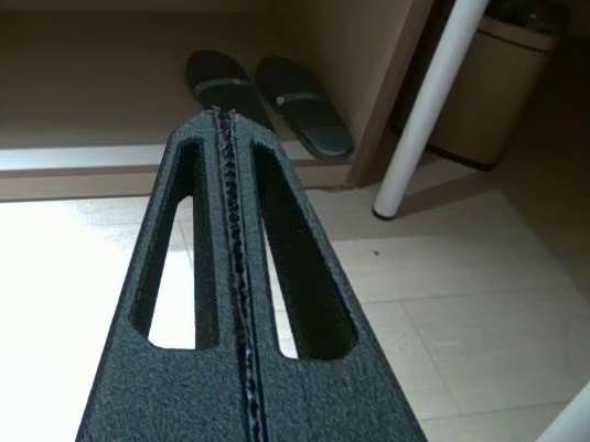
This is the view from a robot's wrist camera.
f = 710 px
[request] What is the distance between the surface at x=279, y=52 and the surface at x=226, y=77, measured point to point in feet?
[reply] About 0.6 feet.
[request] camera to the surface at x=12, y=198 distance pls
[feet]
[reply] About 3.5 feet.
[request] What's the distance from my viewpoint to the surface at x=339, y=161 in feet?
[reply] About 4.1 feet.
